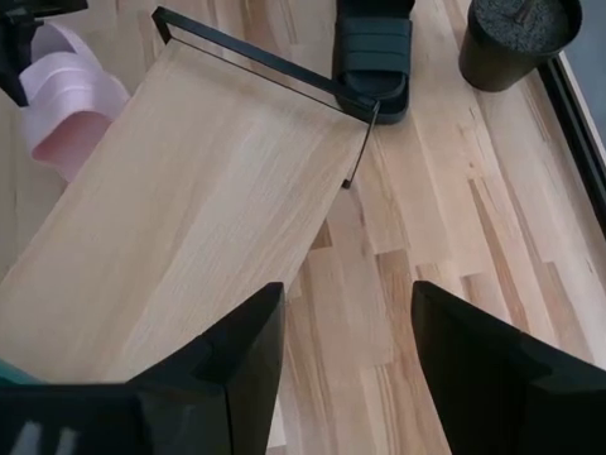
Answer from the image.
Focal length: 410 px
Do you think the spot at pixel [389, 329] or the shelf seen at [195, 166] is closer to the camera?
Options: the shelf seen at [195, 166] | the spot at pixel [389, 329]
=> the shelf seen at [195, 166]
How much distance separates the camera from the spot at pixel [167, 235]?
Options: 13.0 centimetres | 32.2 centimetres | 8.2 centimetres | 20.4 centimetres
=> 32.2 centimetres
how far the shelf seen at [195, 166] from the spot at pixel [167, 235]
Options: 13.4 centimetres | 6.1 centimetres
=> 6.1 centimetres
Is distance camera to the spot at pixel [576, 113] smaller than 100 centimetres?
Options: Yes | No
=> Yes
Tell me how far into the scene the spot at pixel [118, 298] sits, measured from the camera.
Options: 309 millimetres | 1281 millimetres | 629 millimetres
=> 309 millimetres
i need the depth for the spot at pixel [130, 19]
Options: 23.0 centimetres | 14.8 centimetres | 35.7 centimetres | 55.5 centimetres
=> 55.5 centimetres
